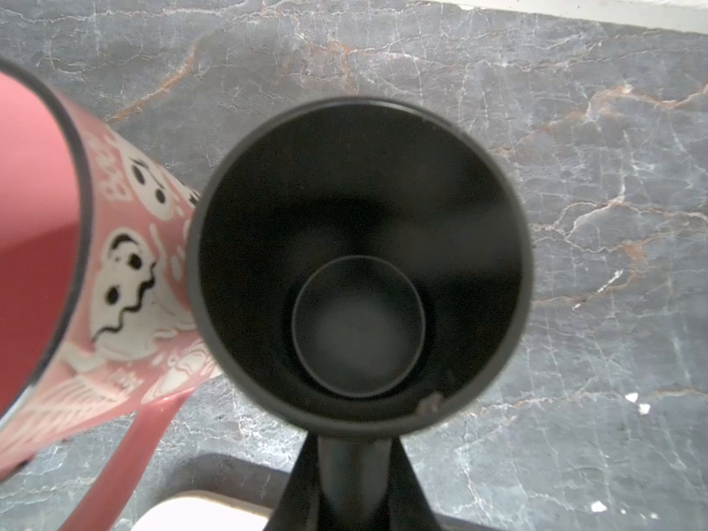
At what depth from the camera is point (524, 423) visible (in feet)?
0.512

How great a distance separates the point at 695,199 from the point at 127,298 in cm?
26.7

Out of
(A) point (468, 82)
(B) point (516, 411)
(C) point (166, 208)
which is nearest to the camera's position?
(C) point (166, 208)

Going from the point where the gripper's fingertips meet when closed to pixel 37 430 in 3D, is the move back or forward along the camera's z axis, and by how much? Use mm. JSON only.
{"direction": "back", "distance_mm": 33}

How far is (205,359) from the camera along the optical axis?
0.113m

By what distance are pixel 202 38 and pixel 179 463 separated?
25.0 cm

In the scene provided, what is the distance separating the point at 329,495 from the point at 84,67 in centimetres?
28.8

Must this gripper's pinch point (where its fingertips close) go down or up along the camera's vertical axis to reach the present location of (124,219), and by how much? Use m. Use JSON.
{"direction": "up", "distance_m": 0.060}

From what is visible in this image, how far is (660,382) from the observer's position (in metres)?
0.155

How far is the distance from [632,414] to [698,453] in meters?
0.033

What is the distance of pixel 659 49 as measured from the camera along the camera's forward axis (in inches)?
7.19

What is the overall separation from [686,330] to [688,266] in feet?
0.108

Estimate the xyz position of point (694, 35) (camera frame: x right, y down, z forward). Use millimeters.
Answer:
(208, -131, 182)

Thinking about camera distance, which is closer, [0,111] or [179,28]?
[0,111]

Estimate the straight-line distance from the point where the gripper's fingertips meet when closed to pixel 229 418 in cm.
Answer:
10.2

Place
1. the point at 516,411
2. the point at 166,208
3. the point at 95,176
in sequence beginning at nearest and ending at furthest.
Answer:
the point at 95,176
the point at 166,208
the point at 516,411

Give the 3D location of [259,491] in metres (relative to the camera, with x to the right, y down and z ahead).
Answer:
(-0.050, 0.112, 0.158)

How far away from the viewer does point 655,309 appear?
6.31 inches

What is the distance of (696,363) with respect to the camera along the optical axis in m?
0.155

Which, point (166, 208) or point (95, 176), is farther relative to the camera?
point (166, 208)

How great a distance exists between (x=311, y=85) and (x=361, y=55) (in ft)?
0.123

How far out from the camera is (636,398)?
15.5 centimetres

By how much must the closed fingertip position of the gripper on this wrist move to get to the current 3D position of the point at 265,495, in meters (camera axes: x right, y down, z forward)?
(-0.046, 0.063, 0.063)

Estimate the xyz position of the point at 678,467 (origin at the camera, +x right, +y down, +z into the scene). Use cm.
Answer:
(16.2, 9.4, 14.9)

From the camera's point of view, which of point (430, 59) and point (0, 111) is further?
point (430, 59)

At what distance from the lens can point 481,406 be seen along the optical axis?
0.520 ft

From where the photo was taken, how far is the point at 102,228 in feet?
0.197
